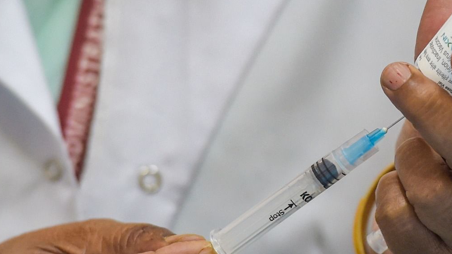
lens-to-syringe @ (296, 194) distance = 278 mm.
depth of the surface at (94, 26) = 367 mm.
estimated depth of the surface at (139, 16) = 346 mm.
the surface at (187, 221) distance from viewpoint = 360 mm.
